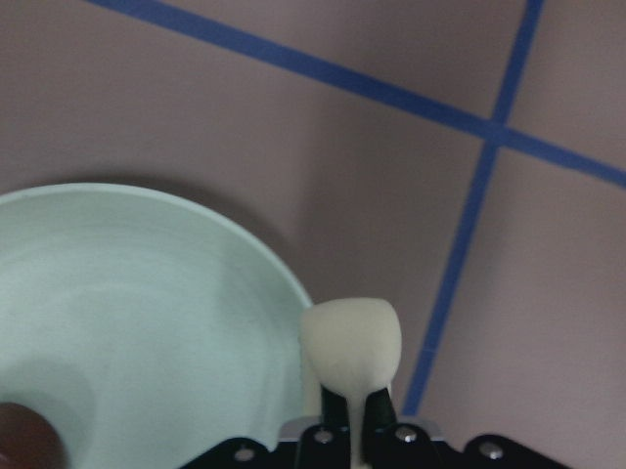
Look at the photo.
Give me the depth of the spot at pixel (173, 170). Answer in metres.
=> 0.201 m.
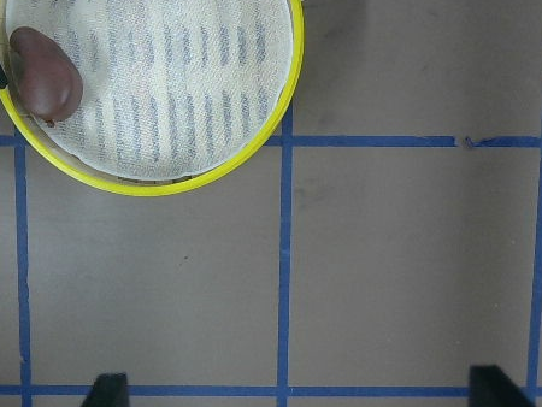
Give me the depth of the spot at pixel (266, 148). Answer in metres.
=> 0.508 m.
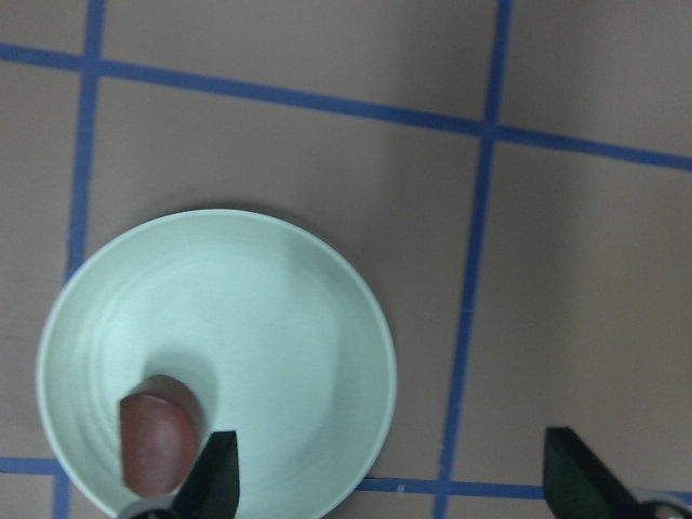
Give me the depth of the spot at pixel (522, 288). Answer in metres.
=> 0.333 m.
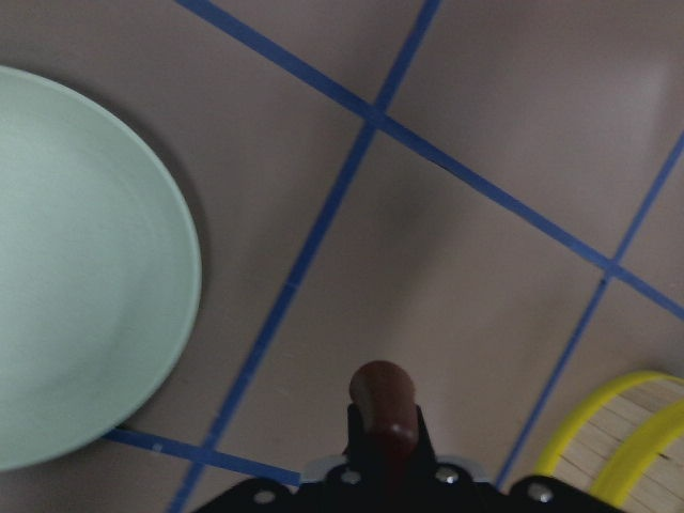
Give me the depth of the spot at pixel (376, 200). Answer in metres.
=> 0.323 m.
